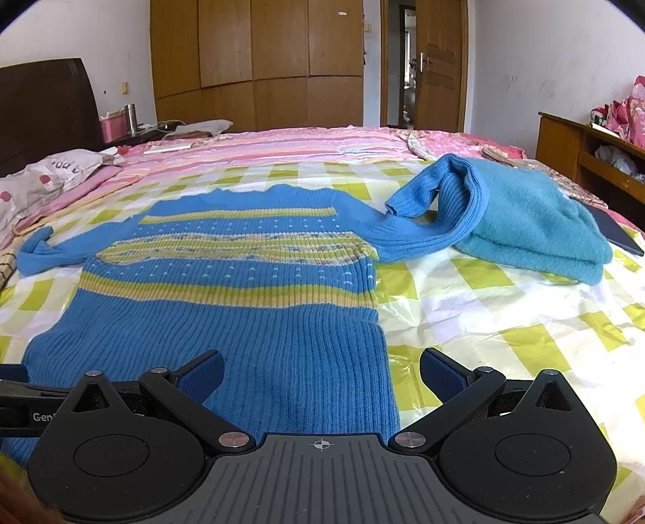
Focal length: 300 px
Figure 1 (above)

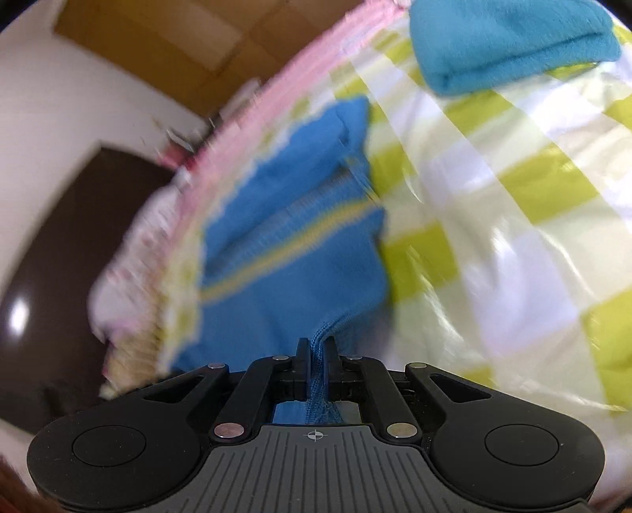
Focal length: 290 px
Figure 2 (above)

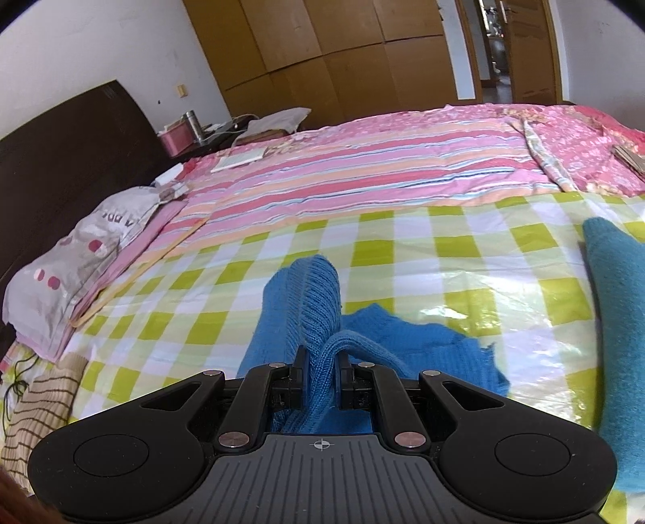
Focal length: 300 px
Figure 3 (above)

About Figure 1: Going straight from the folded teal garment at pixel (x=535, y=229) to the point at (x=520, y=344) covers 143 millimeters.
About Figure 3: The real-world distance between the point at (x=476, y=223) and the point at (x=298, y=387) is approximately 389 millimeters.
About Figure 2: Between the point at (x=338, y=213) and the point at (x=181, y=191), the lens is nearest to the point at (x=338, y=213).
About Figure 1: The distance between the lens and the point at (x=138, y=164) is 882 millimeters.
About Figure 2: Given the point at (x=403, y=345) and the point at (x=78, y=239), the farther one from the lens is the point at (x=78, y=239).
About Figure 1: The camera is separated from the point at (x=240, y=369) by 189 millimeters.
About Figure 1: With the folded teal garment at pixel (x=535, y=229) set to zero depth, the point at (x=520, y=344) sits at -63 millimeters.
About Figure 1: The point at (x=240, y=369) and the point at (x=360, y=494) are 162 millimeters apart.
